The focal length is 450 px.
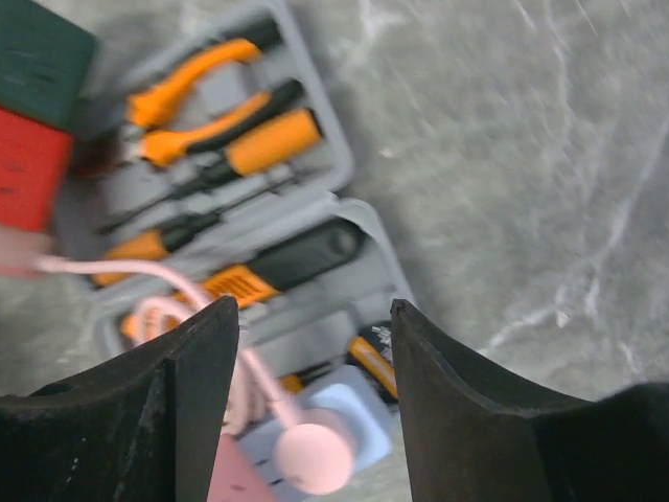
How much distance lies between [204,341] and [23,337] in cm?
30.9

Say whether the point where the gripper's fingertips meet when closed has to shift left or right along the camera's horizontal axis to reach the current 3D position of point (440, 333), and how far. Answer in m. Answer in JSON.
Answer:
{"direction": "right", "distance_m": 0.032}

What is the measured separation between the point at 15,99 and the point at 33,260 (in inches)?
3.55

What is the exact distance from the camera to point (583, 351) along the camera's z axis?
247 millimetres

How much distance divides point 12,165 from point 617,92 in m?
0.326

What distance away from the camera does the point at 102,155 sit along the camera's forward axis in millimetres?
294

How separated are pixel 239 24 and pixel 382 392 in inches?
8.97

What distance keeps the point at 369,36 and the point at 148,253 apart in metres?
0.188

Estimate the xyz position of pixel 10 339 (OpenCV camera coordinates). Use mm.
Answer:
(-245, 67, 337)

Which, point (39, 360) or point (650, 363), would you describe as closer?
point (650, 363)

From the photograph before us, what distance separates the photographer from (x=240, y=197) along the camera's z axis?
0.272 metres

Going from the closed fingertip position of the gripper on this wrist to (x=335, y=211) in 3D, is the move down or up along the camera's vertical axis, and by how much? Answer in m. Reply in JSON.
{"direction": "up", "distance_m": 0.040}

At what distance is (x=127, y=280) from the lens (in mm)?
303

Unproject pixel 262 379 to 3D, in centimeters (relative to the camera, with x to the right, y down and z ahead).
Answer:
(-3.4, 6.1, 21.4)

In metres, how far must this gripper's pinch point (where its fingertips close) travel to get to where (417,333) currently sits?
0.050

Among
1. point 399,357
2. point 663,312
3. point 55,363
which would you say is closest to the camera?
point 399,357

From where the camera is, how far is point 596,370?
246 millimetres

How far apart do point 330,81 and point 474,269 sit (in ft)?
0.461

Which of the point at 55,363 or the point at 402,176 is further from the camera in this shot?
the point at 55,363

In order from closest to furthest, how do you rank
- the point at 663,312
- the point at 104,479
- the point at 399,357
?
the point at 104,479 < the point at 399,357 < the point at 663,312

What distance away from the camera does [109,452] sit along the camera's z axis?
0.061m

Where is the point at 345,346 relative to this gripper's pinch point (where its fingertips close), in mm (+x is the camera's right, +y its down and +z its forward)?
(14, 40, 128)

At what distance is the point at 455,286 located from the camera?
262mm

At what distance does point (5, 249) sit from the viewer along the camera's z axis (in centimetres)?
24.9

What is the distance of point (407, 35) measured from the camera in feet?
0.861

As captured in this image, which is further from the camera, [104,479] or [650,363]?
[650,363]

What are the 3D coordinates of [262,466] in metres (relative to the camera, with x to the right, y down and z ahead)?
(-0.036, 0.107, 0.224)
